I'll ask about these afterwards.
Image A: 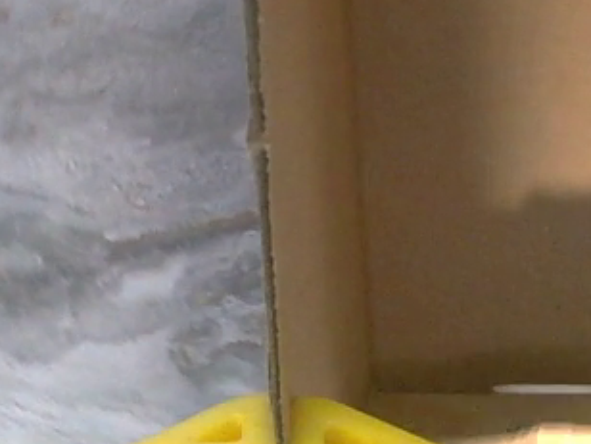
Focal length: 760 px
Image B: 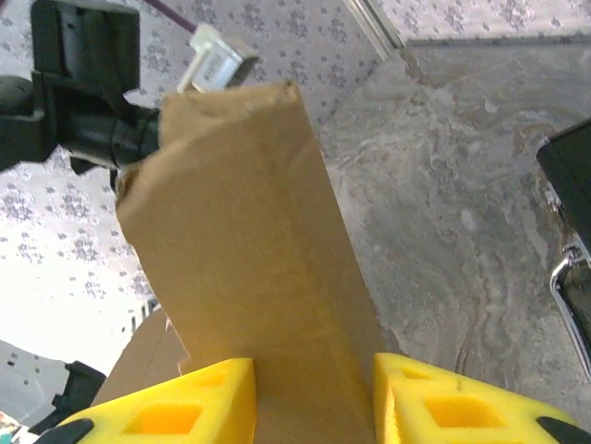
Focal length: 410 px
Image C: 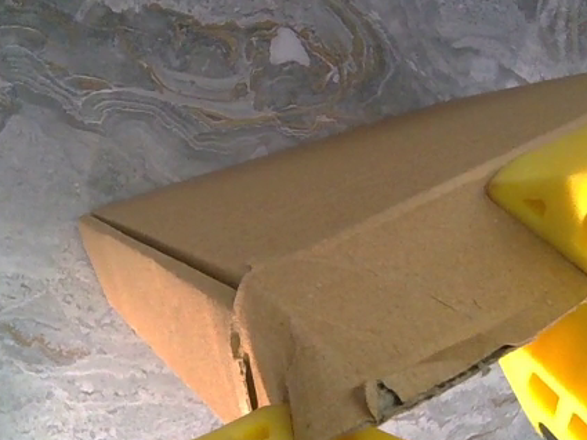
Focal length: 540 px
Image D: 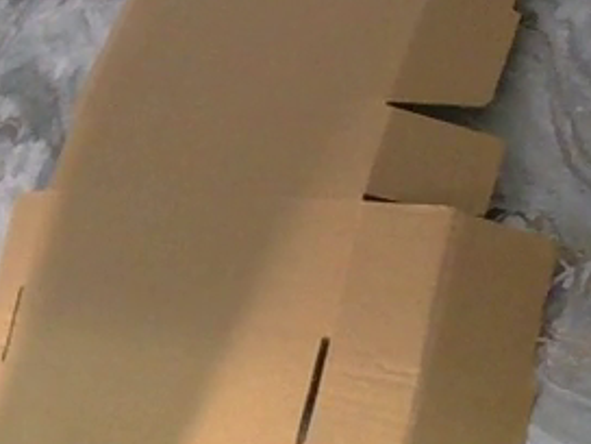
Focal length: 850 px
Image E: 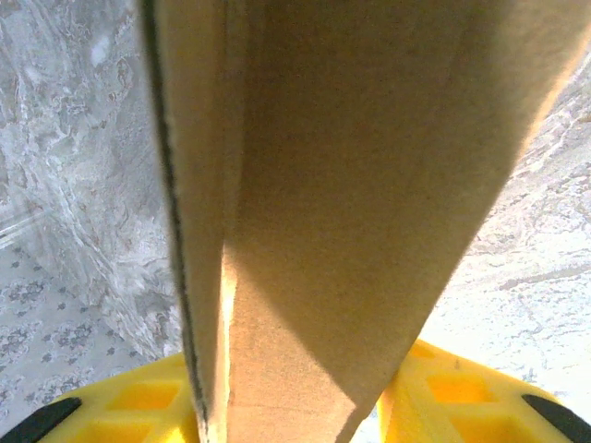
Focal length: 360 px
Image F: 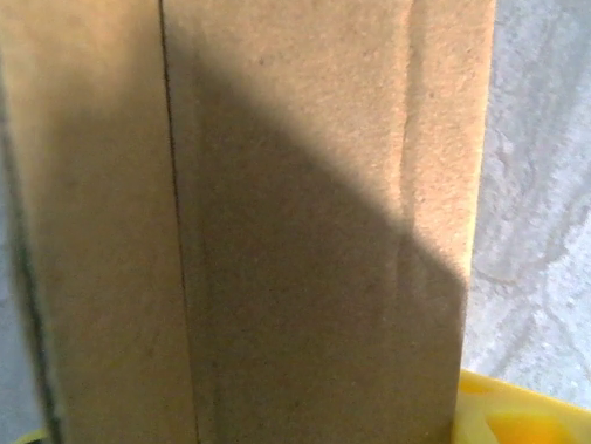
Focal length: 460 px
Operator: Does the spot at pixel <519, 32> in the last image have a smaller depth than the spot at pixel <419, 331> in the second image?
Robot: Yes
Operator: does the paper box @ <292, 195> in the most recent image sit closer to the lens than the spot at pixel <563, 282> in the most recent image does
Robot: Yes
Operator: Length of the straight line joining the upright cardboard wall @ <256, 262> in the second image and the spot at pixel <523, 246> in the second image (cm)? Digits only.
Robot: 36.2
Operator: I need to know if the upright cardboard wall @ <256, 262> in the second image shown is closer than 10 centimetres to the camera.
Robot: Yes
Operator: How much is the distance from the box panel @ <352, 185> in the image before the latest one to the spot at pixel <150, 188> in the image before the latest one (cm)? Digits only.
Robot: 30.3
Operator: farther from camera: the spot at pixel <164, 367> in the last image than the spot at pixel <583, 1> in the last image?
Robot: No
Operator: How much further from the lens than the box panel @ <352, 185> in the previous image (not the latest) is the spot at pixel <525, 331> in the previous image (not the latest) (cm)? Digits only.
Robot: 15.3
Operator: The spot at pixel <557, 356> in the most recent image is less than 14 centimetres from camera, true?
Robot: No
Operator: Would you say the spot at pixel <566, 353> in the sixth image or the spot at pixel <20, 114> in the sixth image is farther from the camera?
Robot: spot at pixel <566, 353> in the sixth image
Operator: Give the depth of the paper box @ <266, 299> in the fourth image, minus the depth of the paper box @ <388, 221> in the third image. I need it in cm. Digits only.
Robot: 21.1
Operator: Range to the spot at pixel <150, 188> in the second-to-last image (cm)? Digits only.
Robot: 32.1
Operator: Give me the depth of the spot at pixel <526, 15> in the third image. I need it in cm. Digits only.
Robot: 34.3
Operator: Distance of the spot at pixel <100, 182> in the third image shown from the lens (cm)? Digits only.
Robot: 21.6
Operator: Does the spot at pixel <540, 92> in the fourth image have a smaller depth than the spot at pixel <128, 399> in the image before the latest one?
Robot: No
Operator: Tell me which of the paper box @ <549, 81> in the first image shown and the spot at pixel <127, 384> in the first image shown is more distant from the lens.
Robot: spot at pixel <127, 384> in the first image shown
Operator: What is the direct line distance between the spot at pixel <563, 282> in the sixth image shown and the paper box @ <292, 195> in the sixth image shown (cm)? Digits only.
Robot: 18.5
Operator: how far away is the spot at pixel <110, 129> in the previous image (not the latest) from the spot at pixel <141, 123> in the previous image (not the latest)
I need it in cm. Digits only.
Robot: 4.6
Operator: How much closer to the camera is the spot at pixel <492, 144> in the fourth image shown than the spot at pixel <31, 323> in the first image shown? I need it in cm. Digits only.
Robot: 7.8
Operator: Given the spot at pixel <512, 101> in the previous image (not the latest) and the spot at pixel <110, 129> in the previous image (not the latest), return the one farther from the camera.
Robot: spot at pixel <110, 129> in the previous image (not the latest)
